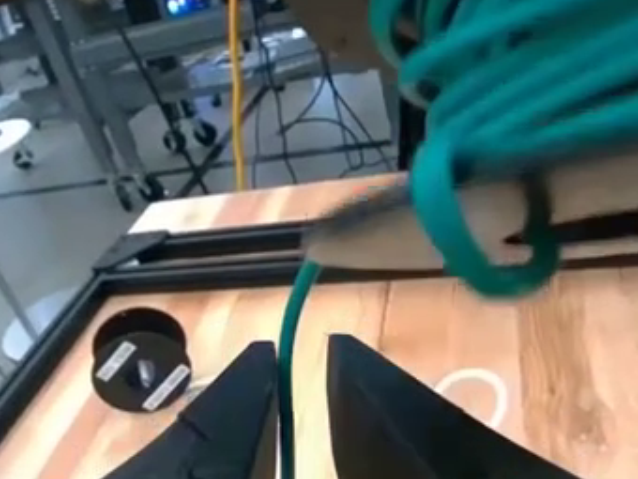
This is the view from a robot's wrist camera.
<question>In the real world, how wide is the spool near (141, 374), in centimeters?</question>
<answer>6 cm</answer>
<question>In this picture, how far from the camera is the spool near (141, 374), in centimeters?</question>
<answer>41 cm</answer>
